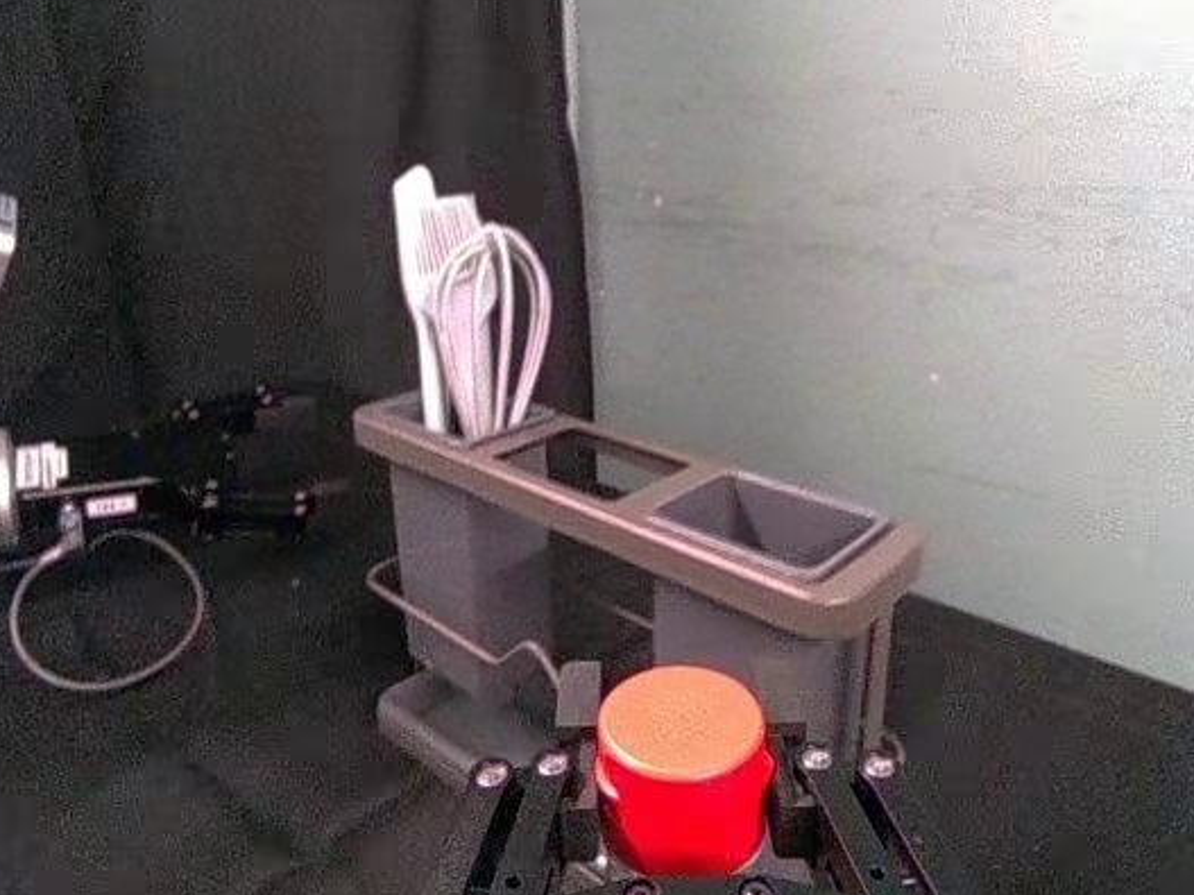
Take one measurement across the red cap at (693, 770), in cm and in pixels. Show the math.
Actual span ≈ 2.5 cm
Endpoints: (597, 770), (771, 770)
Apparent span = 771 - 597 = 174 px
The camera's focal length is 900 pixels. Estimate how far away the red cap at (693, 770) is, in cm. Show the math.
Depth = focal length × actual span / apparent span = 900 × 2.5 / 174 = 12.9 cm
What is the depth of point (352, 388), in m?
0.999
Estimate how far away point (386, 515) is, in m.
0.651
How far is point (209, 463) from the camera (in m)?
0.455
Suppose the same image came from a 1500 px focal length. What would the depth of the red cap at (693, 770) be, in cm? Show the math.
Depth = focal length × actual span / apparent span = 1500 × 2.5 / 174 = 21.6 cm
